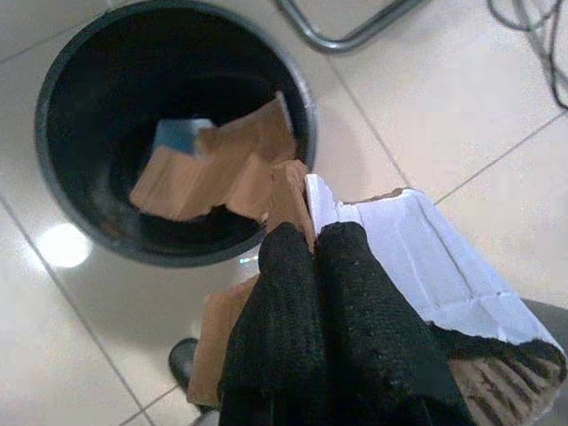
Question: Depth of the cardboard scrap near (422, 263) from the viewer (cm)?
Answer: The camera sees the cardboard scrap near (422, 263) at a depth of 11.4 centimetres.

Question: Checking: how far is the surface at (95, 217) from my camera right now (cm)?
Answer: The camera sees the surface at (95, 217) at a depth of 36.4 centimetres.

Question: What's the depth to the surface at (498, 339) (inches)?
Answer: The surface at (498, 339) is at a depth of 3.3 inches.

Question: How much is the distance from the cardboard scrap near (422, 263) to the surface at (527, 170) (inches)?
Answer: The surface at (527, 170) lies at a distance from the cardboard scrap near (422, 263) of about 29.7 inches.

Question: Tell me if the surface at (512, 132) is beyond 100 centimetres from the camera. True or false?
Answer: False

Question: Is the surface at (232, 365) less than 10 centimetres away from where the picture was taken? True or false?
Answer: True

